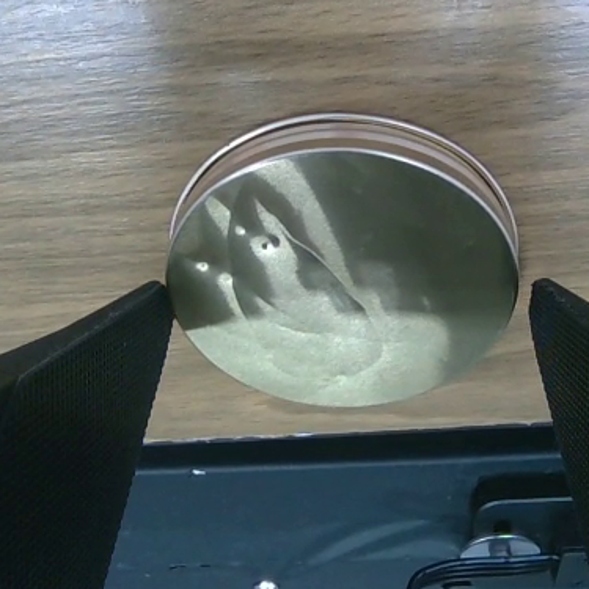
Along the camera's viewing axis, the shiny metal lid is 14 cm out.
